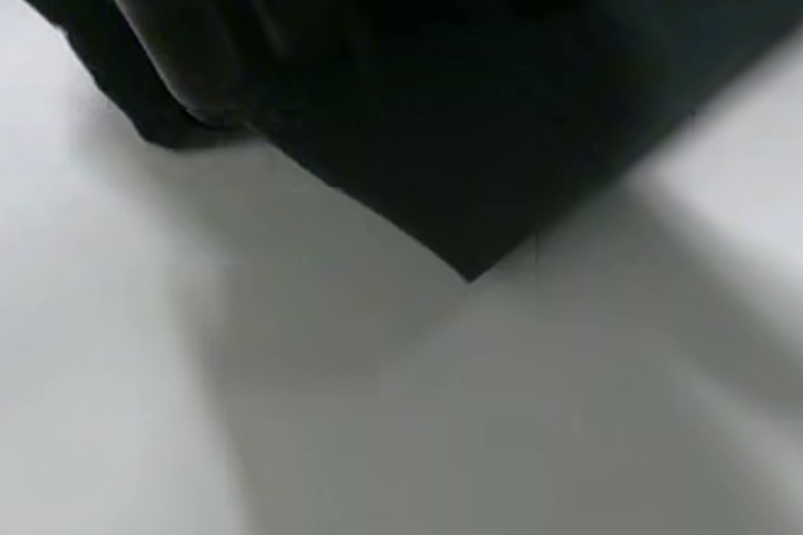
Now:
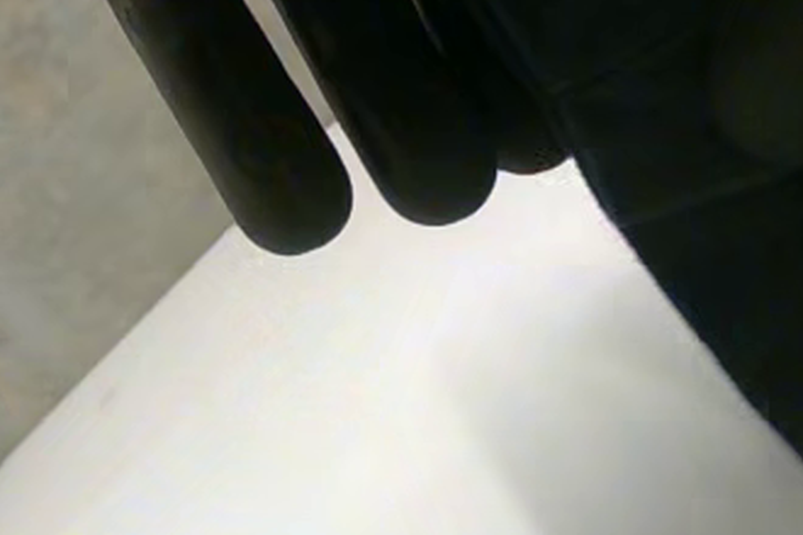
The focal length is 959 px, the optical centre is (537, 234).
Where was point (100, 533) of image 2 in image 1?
out of view
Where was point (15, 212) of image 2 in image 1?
out of view
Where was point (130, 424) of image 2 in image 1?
out of view
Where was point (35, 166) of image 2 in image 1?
out of view
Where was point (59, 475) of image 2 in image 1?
out of view
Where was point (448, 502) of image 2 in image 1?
out of view
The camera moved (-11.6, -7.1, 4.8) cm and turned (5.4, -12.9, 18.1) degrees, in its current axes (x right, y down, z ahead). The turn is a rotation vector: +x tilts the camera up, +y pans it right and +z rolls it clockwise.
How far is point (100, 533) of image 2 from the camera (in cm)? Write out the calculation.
Match in image 1: out of view, so can't triangulate
Estimated depth ≈ 48.2 cm
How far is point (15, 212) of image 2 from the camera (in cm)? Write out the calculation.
Match in image 1: out of view, so can't triangulate
Estimated depth ≈ 59.8 cm
